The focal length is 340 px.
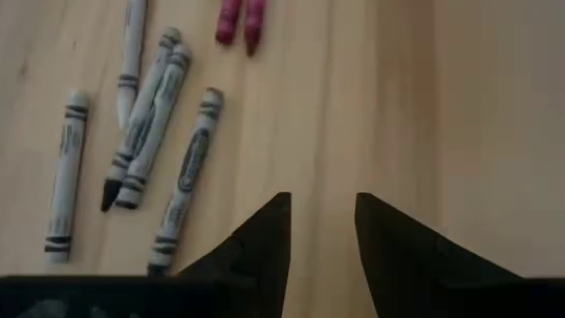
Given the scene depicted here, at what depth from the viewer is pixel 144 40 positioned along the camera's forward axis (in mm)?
175

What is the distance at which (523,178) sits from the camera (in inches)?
5.17

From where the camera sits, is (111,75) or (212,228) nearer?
(212,228)

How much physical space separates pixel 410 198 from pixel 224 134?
8.5cm

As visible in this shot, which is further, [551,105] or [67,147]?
[67,147]

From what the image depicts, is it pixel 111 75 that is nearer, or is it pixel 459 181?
pixel 459 181

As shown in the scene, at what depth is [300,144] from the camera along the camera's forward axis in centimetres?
14.9

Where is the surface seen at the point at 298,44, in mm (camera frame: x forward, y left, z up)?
(161, -8, 55)

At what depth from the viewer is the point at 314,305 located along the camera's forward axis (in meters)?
0.133

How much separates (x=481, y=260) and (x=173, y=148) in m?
0.132

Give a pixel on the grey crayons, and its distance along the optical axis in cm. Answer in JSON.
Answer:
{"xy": [133, 125], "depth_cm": 15.5}

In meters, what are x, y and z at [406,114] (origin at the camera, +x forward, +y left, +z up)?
(0.145, -0.054, 0.019)

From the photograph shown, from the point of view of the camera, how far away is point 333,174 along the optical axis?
144 mm

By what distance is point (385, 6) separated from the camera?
15.9 centimetres

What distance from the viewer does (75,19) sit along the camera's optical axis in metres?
0.185

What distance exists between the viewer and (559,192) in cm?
12.8

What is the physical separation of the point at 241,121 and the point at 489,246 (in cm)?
11.5

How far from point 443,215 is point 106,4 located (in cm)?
19.8
